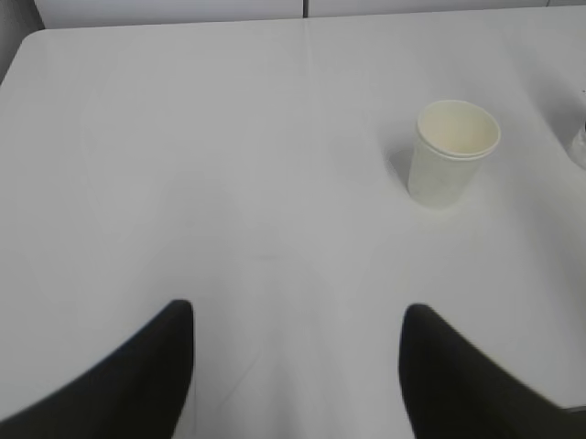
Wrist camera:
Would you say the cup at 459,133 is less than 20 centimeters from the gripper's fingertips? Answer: no
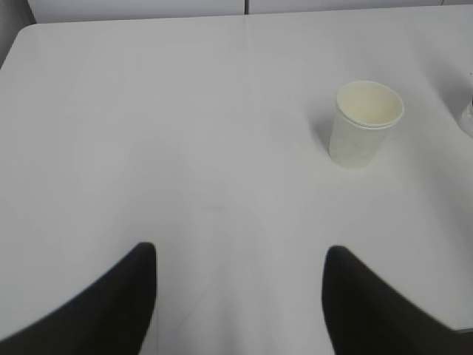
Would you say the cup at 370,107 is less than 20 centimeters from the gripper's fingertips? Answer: no
